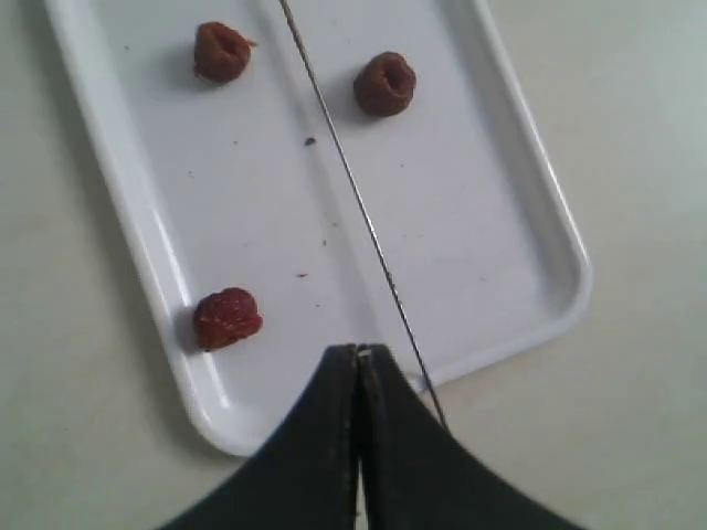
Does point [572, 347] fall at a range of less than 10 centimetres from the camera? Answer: no
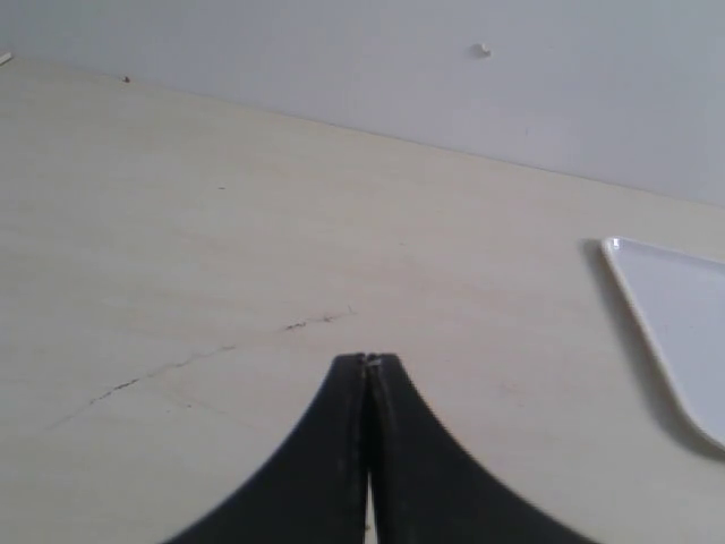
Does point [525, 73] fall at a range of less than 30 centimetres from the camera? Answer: no
